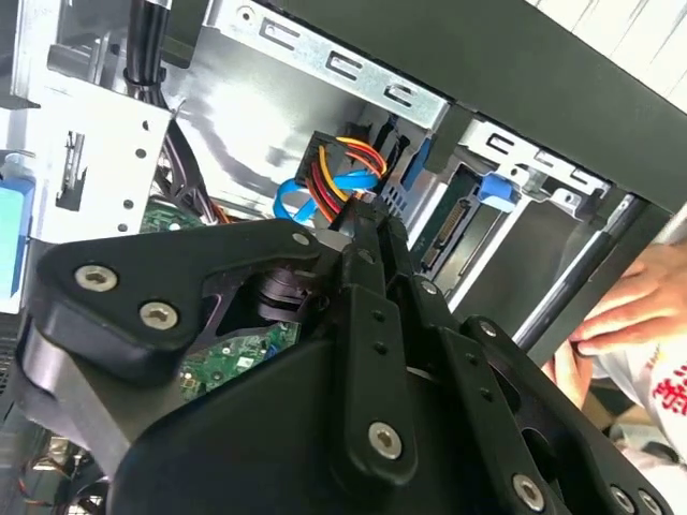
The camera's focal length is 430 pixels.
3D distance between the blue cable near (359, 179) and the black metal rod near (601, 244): 0.124 m
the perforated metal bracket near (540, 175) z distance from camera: 0.196 m
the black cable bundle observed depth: 0.199 m
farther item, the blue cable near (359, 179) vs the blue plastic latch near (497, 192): the blue cable
